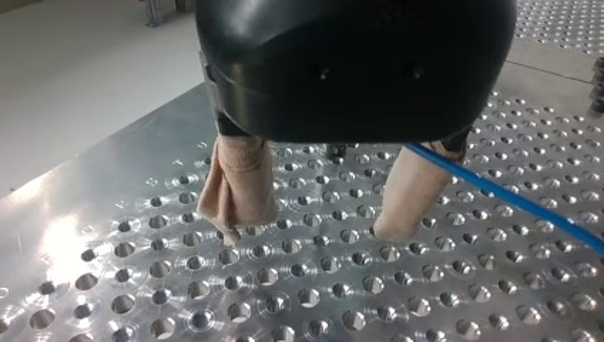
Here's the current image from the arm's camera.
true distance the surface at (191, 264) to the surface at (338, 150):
11.0 centimeters.
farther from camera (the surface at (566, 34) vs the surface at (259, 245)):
The surface at (566, 34).
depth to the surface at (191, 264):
18.7 centimeters.
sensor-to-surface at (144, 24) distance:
205.9 centimeters.
